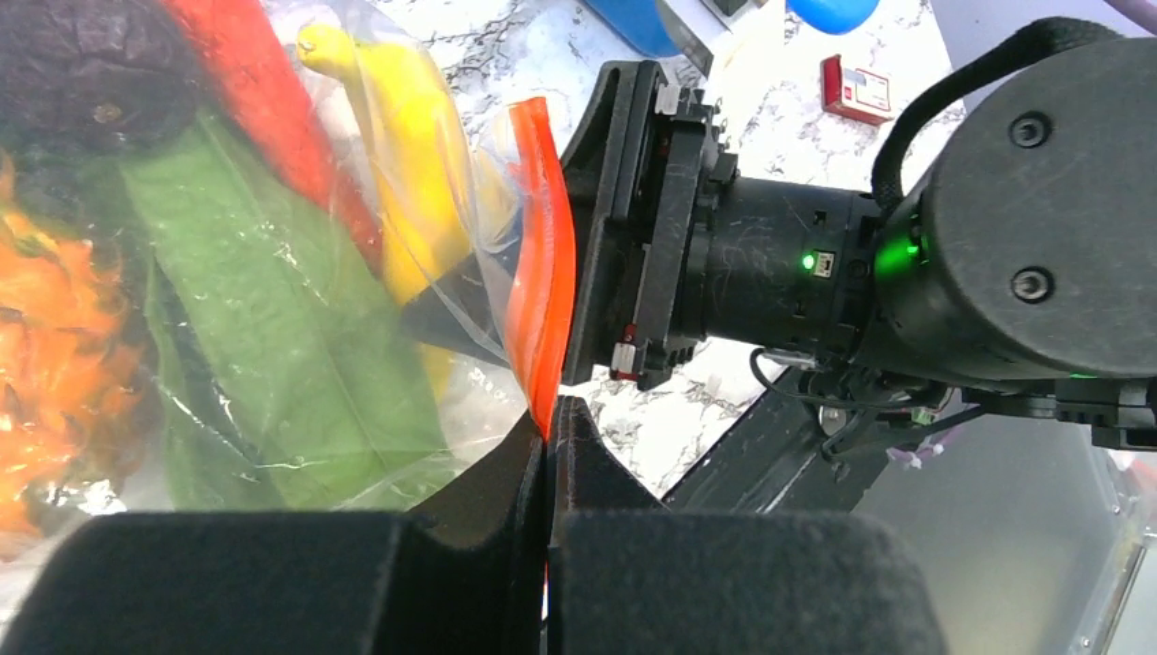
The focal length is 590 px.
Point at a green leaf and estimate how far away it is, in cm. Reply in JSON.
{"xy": [311, 355], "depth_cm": 23.4}
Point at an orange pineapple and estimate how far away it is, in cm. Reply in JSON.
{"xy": [70, 396], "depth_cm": 19.8}
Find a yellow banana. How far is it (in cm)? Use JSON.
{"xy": [388, 74], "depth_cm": 22.6}
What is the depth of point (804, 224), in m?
0.179
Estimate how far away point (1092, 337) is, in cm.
9.7
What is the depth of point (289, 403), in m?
0.231
